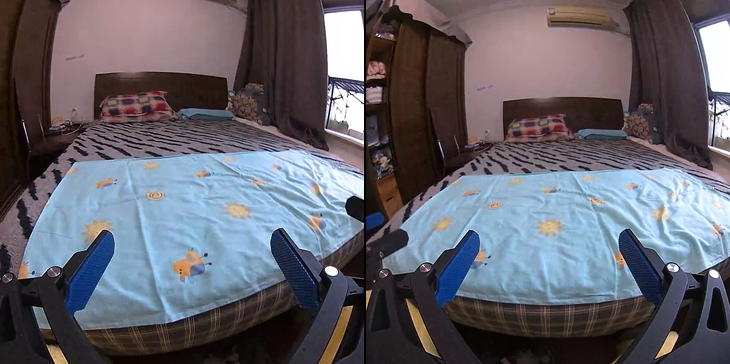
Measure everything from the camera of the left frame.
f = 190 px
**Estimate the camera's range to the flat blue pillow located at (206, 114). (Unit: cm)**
It's roughly 173.1 cm from the lens.

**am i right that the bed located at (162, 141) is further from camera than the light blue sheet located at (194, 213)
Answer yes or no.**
yes

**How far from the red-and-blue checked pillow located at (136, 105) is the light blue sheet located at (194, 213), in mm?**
roughly 1446 mm

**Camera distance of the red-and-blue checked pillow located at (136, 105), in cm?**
Approximately 156.0 cm.

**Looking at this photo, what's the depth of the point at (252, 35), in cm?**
168.2 cm.

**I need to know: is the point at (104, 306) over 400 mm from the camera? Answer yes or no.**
no

